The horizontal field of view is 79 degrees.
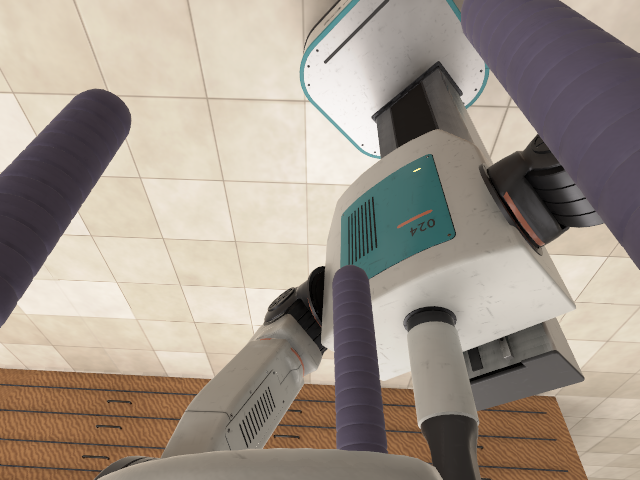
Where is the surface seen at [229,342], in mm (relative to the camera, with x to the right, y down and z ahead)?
(-663, 751, 2845)

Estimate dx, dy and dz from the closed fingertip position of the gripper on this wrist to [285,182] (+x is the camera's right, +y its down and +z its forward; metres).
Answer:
(-0.160, -0.240, 1.697)

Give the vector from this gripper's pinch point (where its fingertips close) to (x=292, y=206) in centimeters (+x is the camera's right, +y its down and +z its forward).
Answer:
(-13.4, -13.6, 179.6)

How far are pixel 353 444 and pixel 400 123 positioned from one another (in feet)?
3.71

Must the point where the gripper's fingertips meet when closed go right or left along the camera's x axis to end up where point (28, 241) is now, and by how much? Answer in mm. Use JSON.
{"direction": "left", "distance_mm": 56}

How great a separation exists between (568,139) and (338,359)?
11.3 cm

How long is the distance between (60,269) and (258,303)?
47.74 inches

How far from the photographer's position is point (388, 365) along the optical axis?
1.985ft

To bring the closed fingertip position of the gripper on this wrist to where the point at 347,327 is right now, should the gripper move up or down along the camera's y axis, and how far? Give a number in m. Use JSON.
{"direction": "down", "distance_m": 0.066}

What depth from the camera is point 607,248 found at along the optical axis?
2.02 metres

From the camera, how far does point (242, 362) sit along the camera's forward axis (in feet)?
1.80

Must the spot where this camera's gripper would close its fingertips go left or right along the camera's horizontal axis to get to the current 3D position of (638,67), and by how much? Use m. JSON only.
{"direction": "right", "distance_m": 0.046}

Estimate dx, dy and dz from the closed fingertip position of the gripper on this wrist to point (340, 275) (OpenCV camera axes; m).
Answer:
(0.012, 0.047, 0.034)

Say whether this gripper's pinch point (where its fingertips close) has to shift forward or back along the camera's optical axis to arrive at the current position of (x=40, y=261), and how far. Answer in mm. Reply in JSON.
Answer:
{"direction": "back", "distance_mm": 55}

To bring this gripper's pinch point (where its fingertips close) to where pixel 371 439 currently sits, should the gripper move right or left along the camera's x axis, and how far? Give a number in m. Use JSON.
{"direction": "right", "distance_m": 0.019}

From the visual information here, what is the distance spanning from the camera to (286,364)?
1.872 ft

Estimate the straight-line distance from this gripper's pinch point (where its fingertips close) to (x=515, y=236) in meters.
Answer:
0.37

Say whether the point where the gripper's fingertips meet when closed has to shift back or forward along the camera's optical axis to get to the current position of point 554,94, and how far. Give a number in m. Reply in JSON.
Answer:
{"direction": "back", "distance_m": 0.077}

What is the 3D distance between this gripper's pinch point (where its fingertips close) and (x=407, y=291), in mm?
372

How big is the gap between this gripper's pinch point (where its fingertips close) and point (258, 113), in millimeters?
1565
